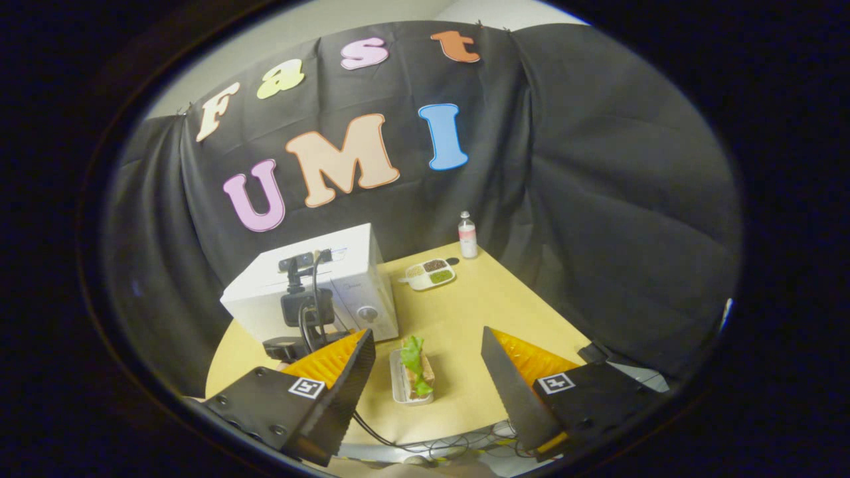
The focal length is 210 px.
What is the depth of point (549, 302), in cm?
93.1
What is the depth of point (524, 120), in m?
0.69
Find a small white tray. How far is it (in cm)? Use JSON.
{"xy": [420, 283], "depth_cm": 67.3}
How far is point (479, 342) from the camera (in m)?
0.43
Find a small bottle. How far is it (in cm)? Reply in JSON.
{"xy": [465, 228], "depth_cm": 71.6}
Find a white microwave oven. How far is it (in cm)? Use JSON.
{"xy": [349, 276], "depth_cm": 38.0}
